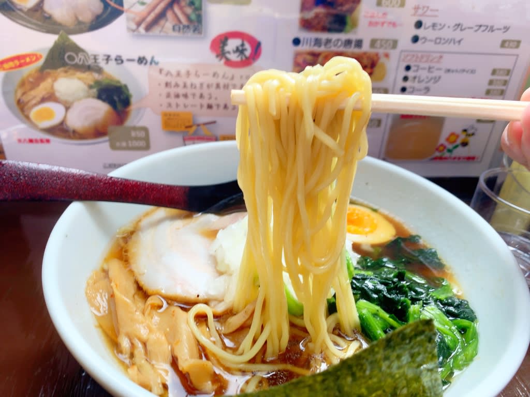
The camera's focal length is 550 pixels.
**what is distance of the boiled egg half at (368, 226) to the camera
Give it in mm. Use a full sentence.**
The z-distance from the camera to the boiled egg half at (368, 226) is 359 mm.

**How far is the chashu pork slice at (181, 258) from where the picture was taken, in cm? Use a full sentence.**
The estimated depth of the chashu pork slice at (181, 258) from the camera is 32.1 cm.

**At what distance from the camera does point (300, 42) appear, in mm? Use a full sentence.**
Seen from the camera, point (300, 42) lies at a depth of 349 mm.

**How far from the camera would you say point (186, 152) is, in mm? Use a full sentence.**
The z-distance from the camera to point (186, 152) is 354 mm.

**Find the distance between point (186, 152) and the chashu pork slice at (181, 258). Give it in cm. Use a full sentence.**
The actual distance between point (186, 152) and the chashu pork slice at (181, 258) is close to 7.2 cm.

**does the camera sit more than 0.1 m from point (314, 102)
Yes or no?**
Yes

